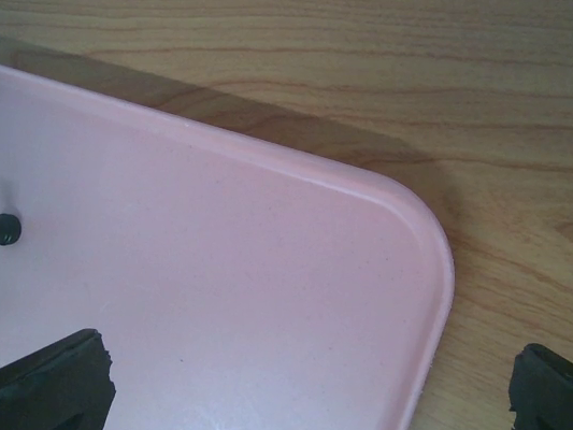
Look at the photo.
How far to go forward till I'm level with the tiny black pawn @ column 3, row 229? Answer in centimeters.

Something like 10.3 cm.

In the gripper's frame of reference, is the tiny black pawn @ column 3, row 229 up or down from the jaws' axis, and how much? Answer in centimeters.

You'd move 2.3 cm down.

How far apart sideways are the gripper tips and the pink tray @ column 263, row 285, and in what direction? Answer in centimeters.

Something like 2.0 cm to the left.

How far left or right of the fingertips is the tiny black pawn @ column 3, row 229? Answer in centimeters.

It's 15.0 cm to the left.

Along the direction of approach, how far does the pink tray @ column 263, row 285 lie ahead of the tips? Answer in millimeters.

Still 63 mm.

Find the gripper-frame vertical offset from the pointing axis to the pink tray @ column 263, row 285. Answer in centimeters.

Move 2.5 cm down.

